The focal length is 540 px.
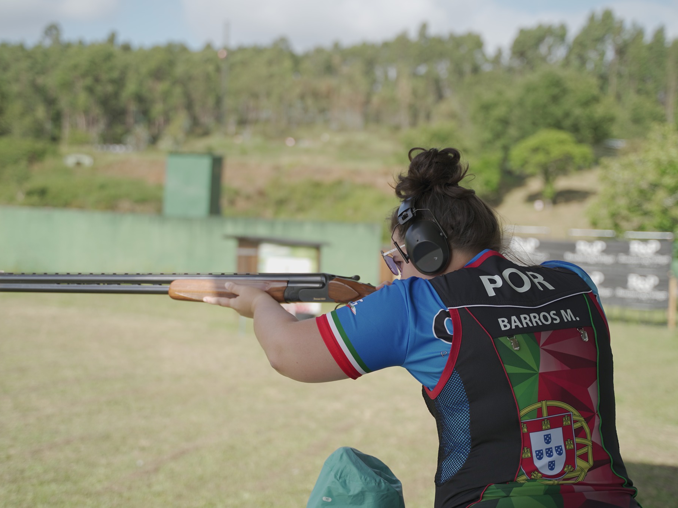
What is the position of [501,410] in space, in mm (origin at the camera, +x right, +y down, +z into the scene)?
(471, 454, 1569)

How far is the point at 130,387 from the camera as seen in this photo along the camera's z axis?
6907 mm

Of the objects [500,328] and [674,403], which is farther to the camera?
[674,403]

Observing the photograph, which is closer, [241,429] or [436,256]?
[436,256]

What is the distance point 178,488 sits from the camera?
4214 mm

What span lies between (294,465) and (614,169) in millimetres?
16289

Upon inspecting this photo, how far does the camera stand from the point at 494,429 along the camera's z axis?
158 centimetres

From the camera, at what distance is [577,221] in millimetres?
41017

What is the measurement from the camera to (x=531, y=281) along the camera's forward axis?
1755 mm

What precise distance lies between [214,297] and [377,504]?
1.16 m

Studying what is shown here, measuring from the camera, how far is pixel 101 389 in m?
6.72

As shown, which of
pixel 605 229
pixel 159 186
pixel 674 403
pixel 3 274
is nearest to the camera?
pixel 3 274

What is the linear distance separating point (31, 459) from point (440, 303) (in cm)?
442

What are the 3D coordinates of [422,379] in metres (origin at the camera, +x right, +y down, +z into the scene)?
(0.26, 0.39, 1.68)

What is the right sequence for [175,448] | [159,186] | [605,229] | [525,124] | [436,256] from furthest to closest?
[525,124] > [159,186] > [605,229] > [175,448] > [436,256]

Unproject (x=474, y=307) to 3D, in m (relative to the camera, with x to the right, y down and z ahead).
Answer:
(0.40, 0.16, 1.62)

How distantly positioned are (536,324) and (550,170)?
164ft

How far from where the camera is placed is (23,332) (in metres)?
9.95

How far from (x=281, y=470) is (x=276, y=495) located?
18.0 inches

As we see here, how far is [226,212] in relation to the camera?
42162 millimetres

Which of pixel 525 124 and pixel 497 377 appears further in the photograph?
pixel 525 124

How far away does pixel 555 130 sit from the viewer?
172 feet

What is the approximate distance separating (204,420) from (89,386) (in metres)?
2.00
